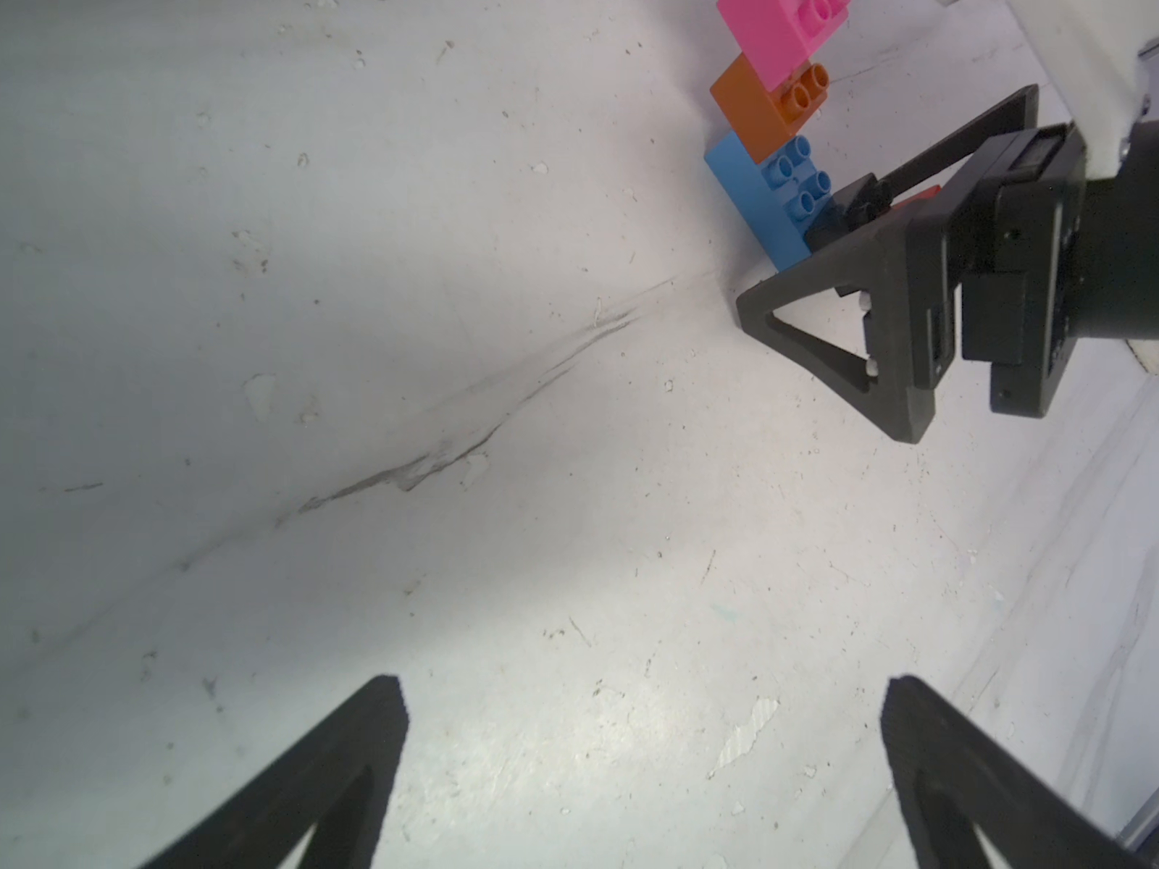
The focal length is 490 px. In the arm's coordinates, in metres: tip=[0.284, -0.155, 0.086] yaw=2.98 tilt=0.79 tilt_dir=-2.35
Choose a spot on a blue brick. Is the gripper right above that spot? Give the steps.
Blue brick: pixel (780, 191)
Going straight down, the gripper lands at: (541, 629)
Error right in the image ~ 0.086 m
Error up in the image ~ 0.154 m
Image right, in the arm's axes = (cos(yaw), sin(yaw)) = (cos(2.98), sin(2.98)) = (-0.987, 0.161)
Image up, in the arm's axes = (-sin(yaw), cos(yaw)) = (-0.161, -0.987)
Move = error right * image right + error up * image up = 0.086 * (-0.987, 0.161) + 0.154 * (-0.161, -0.987) = (-0.110, -0.138) m
New position = tip + move = (0.284, -0.155) + (-0.110, -0.138) = (0.174, -0.293) m
Length of the move = sqrt((-0.110)**2 + (-0.138)**2) = 0.176 m
Lined up (within 0.02 m)? 0.176 >= 0.02, so no
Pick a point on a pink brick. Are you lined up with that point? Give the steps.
Pink brick: pixel (780, 31)
Going straight down, the gripper lands at: (541, 629)
Error right in the image ~ 0.053 m
Error up in the image ~ 0.174 m
Image right, in the arm's axes = (cos(yaw), sin(yaw)) = (cos(2.98), sin(2.98)) = (-0.987, 0.161)
Image up, in the arm's axes = (-sin(yaw), cos(yaw)) = (-0.161, -0.987)
Move = error right * image right + error up * image up = 0.053 * (-0.987, 0.161) + 0.174 * (-0.161, -0.987) = (-0.080, -0.163) m
New position = tip + move = (0.284, -0.155) + (-0.080, -0.163) = (0.204, -0.318) m
Length of the move = sqrt((-0.080)**2 + (-0.163)**2) = 0.182 m
Lined up (within 0.02 m)? 0.182 >= 0.02, so no
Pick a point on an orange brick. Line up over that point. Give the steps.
Orange brick: pixel (766, 116)
Going straight down, the gripper lands at: (541, 629)
Error right in the image ~ 0.069 m
Error up in the image ~ 0.170 m
Image right, in the arm's axes = (cos(yaw), sin(yaw)) = (cos(2.98), sin(2.98)) = (-0.987, 0.161)
Image up, in the arm's axes = (-sin(yaw), cos(yaw)) = (-0.161, -0.987)
Move = error right * image right + error up * image up = 0.069 * (-0.987, 0.161) + 0.170 * (-0.161, -0.987) = (-0.095, -0.157) m
New position = tip + move = (0.284, -0.155) + (-0.095, -0.157) = (0.189, -0.312) m
Length of the move = sqrt((-0.095)**2 + (-0.157)**2) = 0.184 m
Lined up before moving (within 0.02 m)? 0.184 >= 0.02, so no
